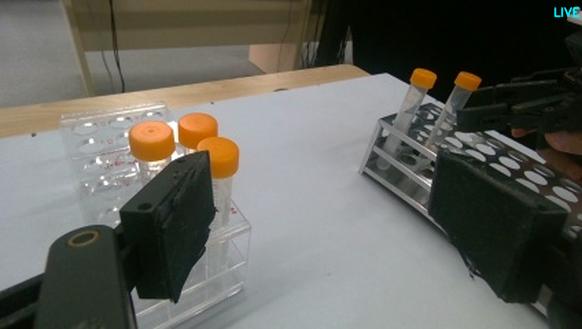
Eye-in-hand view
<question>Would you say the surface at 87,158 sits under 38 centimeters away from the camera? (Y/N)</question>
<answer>Y</answer>
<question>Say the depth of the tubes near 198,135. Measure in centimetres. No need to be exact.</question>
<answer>15 centimeters</answer>
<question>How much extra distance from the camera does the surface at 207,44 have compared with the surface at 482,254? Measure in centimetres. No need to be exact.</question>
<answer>148 centimeters</answer>
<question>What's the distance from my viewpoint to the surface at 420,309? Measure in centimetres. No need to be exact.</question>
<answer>23 centimeters</answer>
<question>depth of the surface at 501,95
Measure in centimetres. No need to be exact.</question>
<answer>29 centimeters</answer>
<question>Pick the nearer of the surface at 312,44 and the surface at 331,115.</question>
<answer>The surface at 331,115</answer>
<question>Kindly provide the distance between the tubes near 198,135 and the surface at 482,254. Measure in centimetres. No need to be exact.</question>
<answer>13 centimeters</answer>
